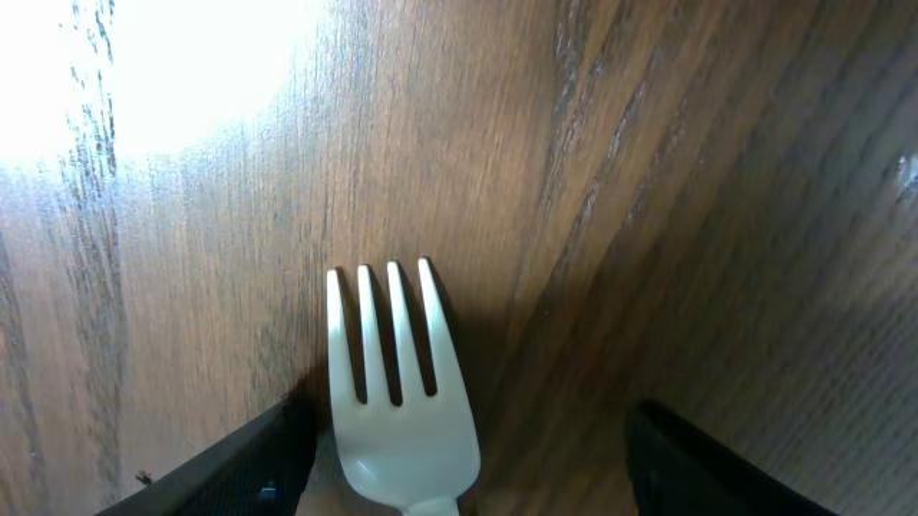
**the move, not forward, that aims the claw at the white fork? A rough figure will do.**
0.01 m to the left and 0.00 m down should do it.

